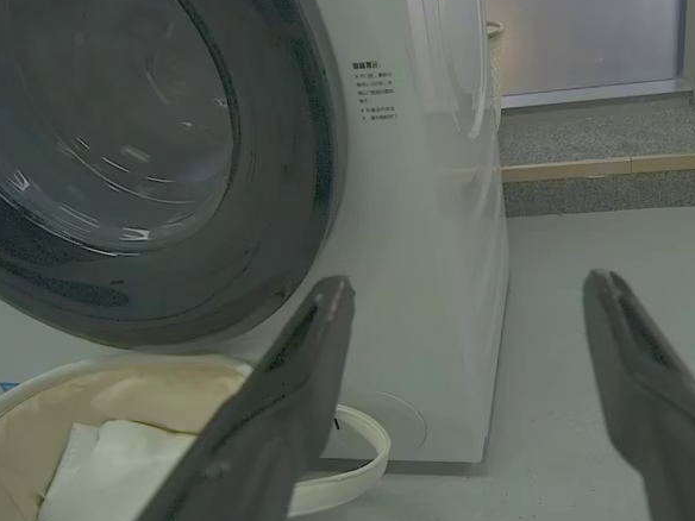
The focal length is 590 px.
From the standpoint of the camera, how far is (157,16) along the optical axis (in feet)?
1.69

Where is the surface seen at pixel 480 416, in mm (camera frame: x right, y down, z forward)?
(148, 178, 665)

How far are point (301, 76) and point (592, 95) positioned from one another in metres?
1.06

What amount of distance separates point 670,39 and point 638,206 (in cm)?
42.5

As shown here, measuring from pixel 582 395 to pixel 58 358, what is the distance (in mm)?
646

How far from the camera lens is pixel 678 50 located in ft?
3.96

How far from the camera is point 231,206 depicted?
1.809 feet

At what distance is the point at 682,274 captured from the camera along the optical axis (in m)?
0.93

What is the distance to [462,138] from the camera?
1.977 feet

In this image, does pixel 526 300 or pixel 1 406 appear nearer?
pixel 1 406

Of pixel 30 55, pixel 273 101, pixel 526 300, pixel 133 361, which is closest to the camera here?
pixel 273 101

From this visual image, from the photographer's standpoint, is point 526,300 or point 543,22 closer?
point 526,300

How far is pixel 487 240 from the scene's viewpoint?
0.73 m

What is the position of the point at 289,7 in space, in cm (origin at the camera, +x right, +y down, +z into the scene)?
(-4.3, -18.2, 42.5)

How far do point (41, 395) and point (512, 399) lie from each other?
549 millimetres

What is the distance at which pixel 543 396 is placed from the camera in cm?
77.8

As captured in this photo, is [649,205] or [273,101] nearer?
[273,101]

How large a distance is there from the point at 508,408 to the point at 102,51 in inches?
24.26

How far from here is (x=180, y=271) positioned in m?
0.60

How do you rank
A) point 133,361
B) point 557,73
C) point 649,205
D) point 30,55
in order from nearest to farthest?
point 30,55
point 133,361
point 649,205
point 557,73

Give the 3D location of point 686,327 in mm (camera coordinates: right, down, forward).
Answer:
(502, 106, 816)

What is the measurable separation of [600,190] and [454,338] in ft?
2.36

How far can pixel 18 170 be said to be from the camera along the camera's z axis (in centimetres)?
66.1
